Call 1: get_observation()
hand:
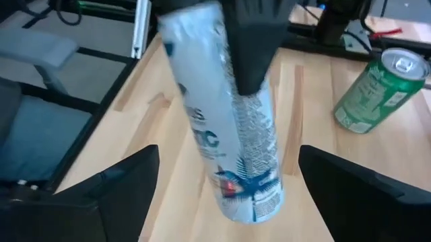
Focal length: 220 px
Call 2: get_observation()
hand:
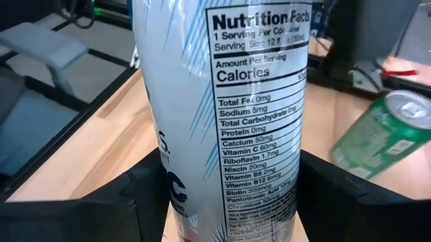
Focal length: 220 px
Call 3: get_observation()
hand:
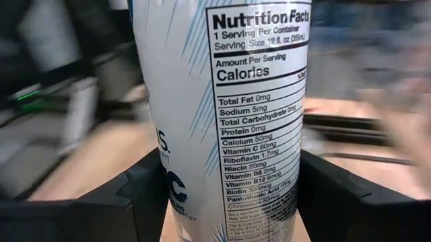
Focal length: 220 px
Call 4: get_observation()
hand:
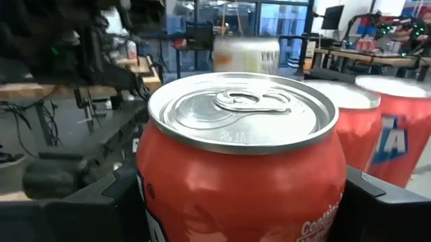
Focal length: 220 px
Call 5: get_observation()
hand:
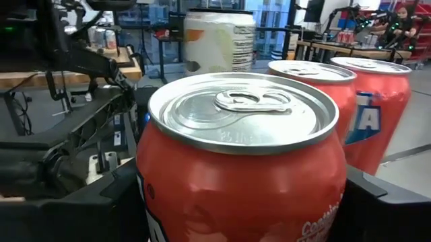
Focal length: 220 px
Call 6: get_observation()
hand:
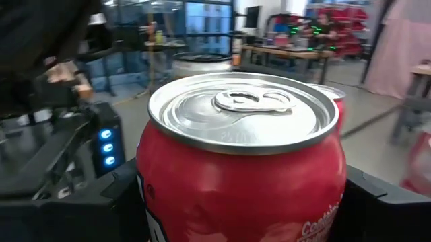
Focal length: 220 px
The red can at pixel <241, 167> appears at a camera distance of 2.2 inches.
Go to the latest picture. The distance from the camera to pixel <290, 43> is 123.7 inches.
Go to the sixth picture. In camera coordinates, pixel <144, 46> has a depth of 139.5 inches.
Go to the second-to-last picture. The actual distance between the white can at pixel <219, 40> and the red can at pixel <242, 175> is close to 5.0 inches.
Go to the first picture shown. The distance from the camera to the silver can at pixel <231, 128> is 5.0 inches.
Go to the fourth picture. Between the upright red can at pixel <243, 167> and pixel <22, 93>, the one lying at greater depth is pixel <22, 93>.
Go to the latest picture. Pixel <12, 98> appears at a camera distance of 9.0 inches.
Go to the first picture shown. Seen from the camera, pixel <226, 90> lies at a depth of 4.6 inches.
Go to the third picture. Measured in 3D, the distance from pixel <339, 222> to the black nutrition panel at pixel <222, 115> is 2.0 inches.
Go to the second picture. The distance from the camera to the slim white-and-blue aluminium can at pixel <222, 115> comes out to 2.4 inches.
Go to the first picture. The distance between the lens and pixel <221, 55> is 4.3 inches.
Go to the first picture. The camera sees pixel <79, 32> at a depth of 19.1 inches.
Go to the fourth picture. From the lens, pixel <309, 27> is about 156.5 inches away.
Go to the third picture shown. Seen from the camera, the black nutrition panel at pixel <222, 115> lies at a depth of 2.4 inches.
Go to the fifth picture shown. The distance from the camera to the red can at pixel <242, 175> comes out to 2.3 inches.
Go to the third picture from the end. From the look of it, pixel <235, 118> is 2.8 inches from the camera.
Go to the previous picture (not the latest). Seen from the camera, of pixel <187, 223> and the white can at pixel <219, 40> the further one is the white can at pixel <219, 40>.
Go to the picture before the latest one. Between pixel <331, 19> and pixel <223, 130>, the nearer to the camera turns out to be pixel <223, 130>.
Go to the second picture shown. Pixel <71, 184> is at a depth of 11.0 inches.
